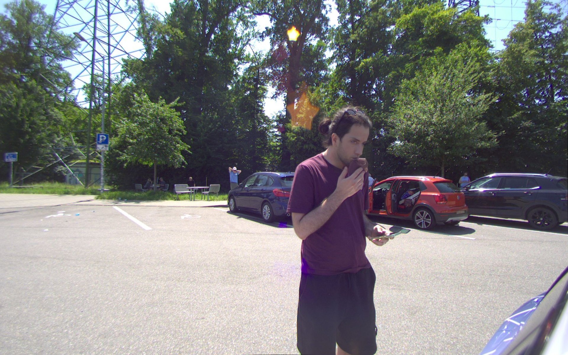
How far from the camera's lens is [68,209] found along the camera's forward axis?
40.0 ft

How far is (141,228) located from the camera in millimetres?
7980

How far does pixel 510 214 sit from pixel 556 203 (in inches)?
43.4

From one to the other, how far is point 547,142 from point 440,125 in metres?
9.58

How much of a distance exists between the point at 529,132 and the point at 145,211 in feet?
74.8

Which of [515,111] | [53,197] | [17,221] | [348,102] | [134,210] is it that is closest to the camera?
[348,102]

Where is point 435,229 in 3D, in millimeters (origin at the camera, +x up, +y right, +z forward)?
(-1478, 4337, 8196)

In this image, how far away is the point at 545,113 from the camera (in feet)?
65.9

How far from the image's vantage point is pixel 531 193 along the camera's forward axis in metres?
8.67

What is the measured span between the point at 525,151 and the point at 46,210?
28.8 metres

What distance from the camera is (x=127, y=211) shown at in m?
11.7

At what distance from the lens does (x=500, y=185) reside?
9.28 m

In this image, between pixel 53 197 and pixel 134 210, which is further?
pixel 53 197

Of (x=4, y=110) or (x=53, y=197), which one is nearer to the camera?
(x=53, y=197)

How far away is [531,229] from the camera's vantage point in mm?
8161

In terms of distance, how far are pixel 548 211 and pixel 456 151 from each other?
832 cm

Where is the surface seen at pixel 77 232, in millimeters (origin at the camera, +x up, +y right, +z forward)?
(-1394, -4980, 7235)

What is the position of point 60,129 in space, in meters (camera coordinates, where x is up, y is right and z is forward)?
(7.98, -41.11, 55.01)

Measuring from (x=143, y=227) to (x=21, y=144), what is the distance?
27045 millimetres

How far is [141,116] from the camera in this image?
1889cm

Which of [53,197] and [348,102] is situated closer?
[348,102]

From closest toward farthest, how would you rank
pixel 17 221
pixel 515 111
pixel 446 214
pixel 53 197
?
pixel 446 214 < pixel 17 221 < pixel 53 197 < pixel 515 111

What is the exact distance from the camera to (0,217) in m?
9.69
